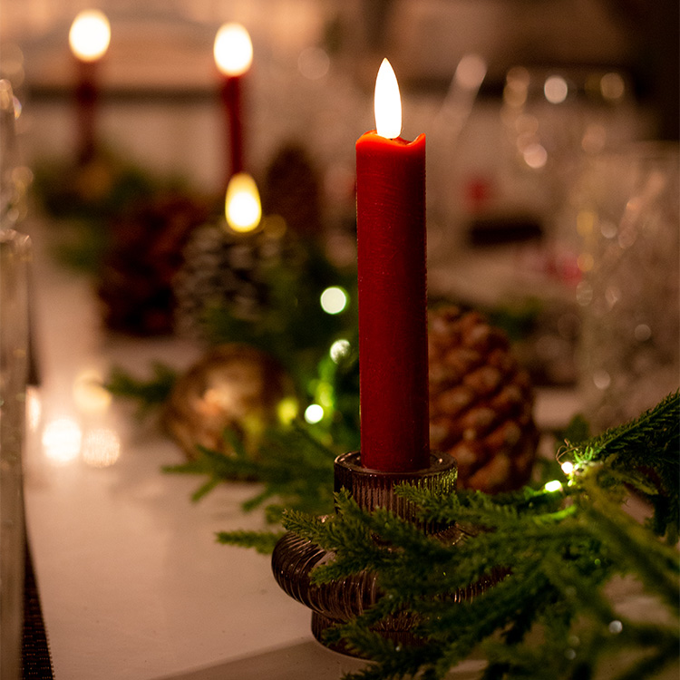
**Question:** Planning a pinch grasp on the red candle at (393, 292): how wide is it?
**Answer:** 0.8 inches

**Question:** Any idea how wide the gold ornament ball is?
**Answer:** 2.4 inches

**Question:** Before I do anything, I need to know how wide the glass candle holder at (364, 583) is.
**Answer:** 2.8 inches

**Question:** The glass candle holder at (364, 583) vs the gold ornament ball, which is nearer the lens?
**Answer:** the glass candle holder

